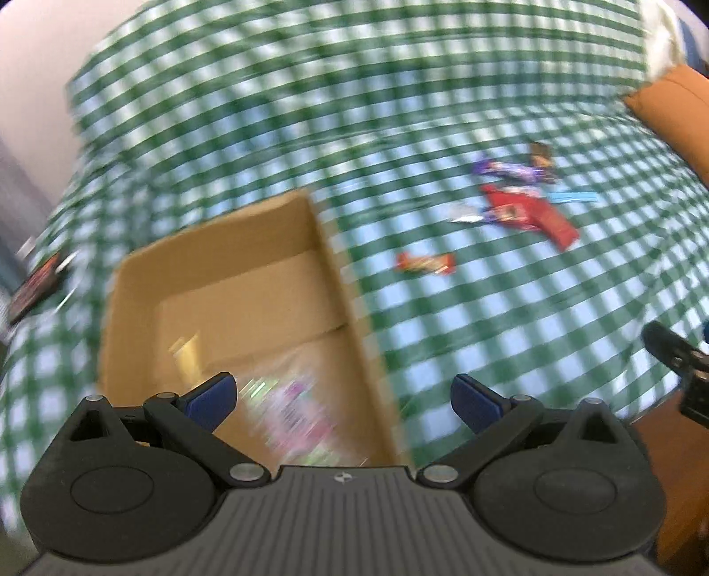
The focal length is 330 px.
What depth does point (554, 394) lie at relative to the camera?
0.314 metres

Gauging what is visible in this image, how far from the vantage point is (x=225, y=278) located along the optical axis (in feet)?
1.481

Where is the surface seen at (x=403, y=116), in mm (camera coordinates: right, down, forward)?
(117, -361, 587)

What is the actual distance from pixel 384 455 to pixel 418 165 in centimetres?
47.7

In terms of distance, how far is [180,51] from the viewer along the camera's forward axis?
417 millimetres

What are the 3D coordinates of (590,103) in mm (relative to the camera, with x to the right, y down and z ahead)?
(630, -495, 560)

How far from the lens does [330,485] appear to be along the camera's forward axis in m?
0.056

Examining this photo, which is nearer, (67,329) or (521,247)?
(67,329)

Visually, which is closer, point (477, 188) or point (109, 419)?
point (109, 419)

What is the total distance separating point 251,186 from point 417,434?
20.49 inches

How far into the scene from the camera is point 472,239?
0.454 meters

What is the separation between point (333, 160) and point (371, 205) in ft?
0.483

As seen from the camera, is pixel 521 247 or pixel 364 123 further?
pixel 364 123

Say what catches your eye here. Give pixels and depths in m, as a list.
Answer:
- box (231,310): 0.422 m

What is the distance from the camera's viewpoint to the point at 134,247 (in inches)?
18.39

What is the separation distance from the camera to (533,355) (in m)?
0.347

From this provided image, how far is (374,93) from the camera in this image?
54.7cm

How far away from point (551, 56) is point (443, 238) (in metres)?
0.570
